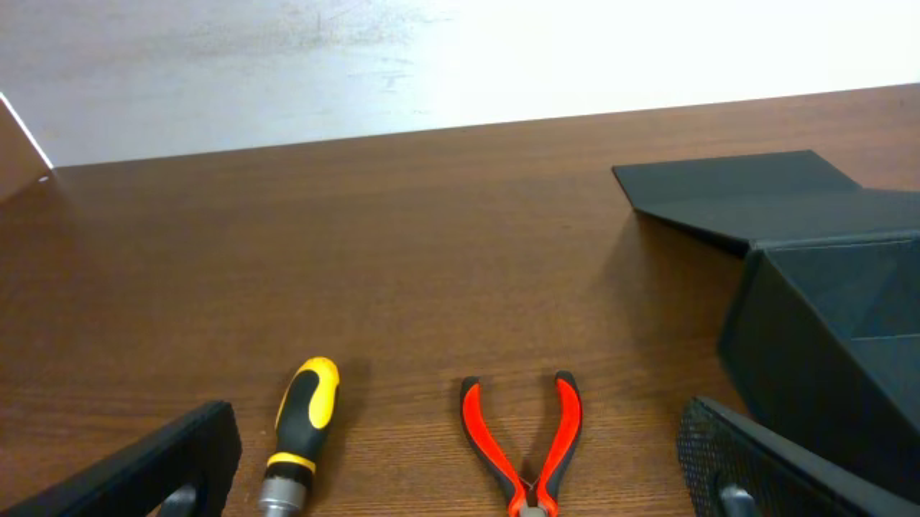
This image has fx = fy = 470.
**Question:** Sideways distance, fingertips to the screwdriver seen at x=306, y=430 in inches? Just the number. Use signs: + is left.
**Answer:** 3

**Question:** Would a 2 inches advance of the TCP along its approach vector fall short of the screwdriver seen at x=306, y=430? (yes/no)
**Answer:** yes

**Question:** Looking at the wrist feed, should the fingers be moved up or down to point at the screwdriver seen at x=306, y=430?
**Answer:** down

